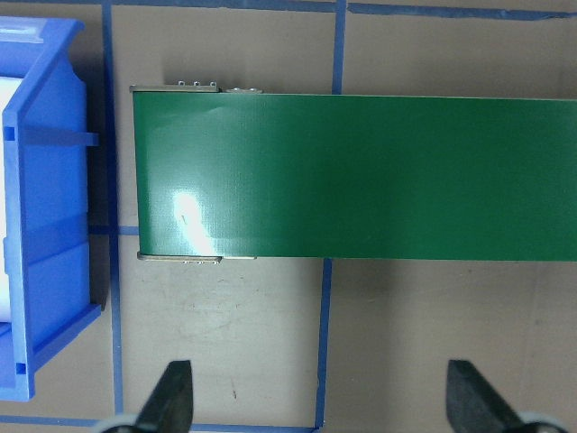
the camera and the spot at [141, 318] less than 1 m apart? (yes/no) Yes
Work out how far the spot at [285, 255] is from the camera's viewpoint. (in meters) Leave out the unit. 0.395
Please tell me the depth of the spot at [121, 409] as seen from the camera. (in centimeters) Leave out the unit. 49.8
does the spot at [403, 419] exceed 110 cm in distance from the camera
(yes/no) No
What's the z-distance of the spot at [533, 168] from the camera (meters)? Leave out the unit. 0.384
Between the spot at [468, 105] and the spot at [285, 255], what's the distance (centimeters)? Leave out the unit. 21.5
